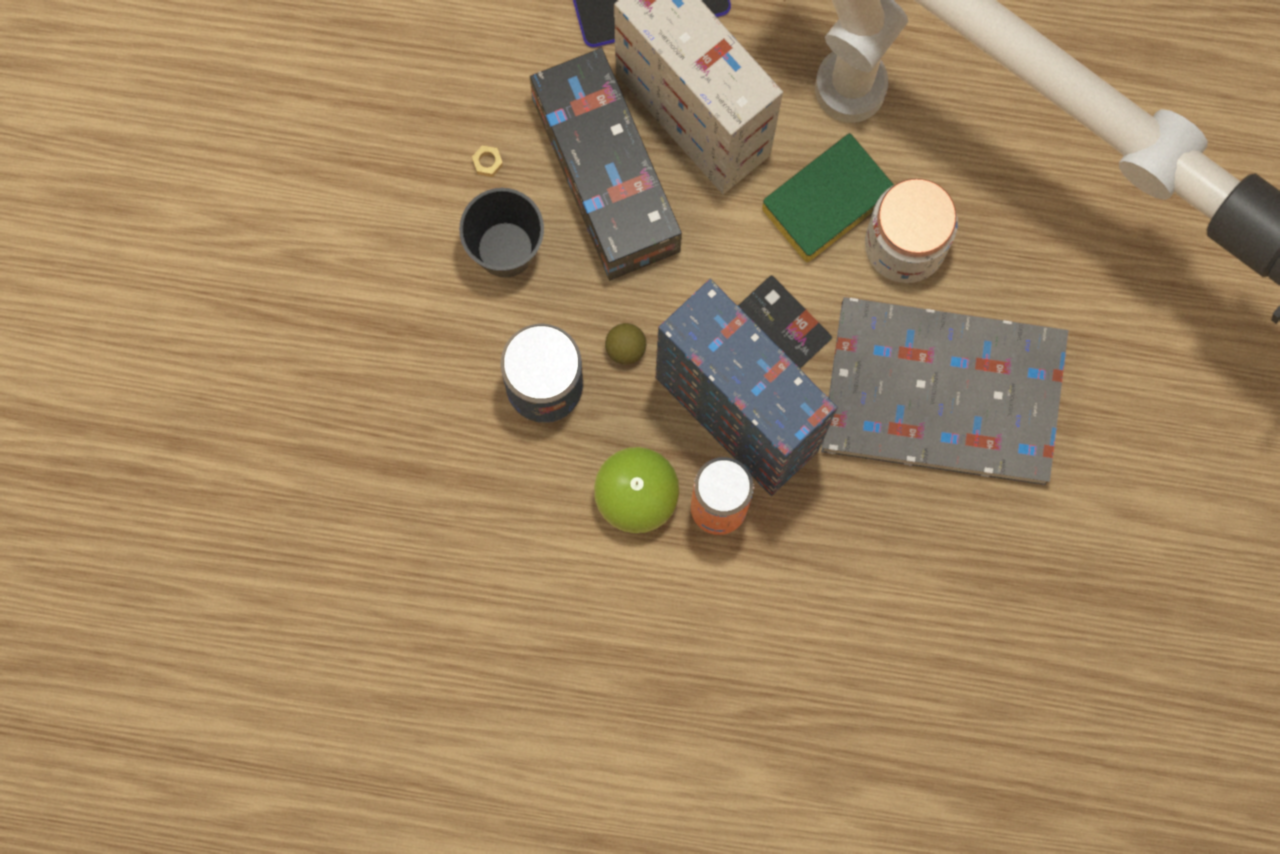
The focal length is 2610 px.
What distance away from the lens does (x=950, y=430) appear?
8.058ft

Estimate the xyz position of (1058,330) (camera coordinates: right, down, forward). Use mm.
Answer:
(397, -91, 2474)

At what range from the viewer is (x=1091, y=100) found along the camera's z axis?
2.193 meters

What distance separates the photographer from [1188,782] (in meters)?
2.423

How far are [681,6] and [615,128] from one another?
16.0cm

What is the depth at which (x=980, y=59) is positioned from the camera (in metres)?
2.546

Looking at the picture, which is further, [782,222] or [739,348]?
[782,222]

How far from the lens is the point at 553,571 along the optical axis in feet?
8.054

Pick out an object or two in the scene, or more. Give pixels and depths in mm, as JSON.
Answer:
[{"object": "sponge", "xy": [827, 197], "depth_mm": 2487}]

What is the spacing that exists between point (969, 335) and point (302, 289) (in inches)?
25.12

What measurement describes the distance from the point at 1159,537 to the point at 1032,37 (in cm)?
53.8

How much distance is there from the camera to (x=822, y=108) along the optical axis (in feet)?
8.302

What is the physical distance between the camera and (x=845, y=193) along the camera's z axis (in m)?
2.488

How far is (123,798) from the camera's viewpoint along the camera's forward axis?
241.5cm

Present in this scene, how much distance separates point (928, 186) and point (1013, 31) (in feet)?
0.853

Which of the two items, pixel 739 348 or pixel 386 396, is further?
pixel 386 396

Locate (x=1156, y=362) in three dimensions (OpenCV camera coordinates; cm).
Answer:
(49.4, -6.2, 249.3)
